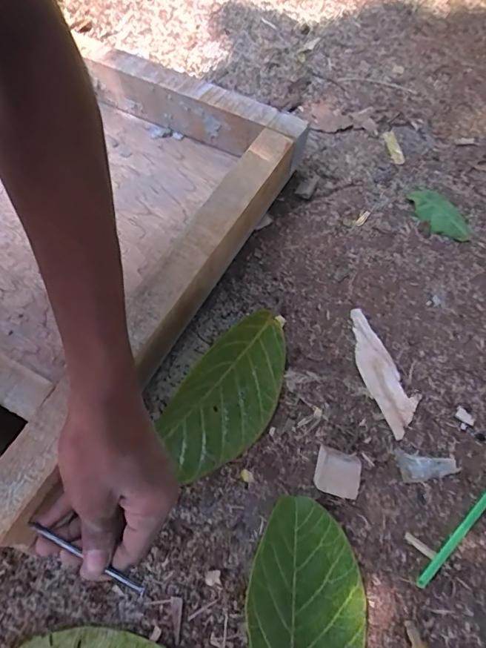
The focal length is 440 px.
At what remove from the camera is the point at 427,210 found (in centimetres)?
52.1

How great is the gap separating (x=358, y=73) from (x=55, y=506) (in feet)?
2.167

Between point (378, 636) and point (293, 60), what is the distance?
0.701m

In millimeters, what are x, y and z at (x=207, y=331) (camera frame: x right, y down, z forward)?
(-38, 7, 464)

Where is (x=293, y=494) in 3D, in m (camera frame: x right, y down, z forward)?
(0.046, 0.153, 0.398)

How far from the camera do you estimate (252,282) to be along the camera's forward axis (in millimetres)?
488

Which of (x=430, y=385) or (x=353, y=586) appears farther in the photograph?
(x=430, y=385)

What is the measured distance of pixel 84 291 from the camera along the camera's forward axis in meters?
0.277

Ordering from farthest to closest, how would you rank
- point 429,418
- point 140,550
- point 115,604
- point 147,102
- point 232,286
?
point 147,102
point 232,286
point 429,418
point 115,604
point 140,550

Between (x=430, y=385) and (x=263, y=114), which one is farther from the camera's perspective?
(x=263, y=114)

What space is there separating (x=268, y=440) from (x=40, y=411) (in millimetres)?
201

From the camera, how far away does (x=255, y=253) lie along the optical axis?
1.647 ft

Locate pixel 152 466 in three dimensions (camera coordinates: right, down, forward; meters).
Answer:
(-0.058, 0.092, 0.287)

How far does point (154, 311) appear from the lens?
14.89 inches

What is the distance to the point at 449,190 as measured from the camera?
54.3cm

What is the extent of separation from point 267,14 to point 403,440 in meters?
0.671

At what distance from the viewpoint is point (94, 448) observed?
0.895 ft

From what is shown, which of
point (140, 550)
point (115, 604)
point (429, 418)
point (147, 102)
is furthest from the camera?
point (147, 102)

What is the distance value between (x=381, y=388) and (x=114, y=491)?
27.3 cm

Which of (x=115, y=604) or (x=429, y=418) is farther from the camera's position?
(x=429, y=418)

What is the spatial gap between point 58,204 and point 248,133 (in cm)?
29.9

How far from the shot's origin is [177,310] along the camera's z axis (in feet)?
1.307

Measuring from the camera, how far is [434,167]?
0.559m
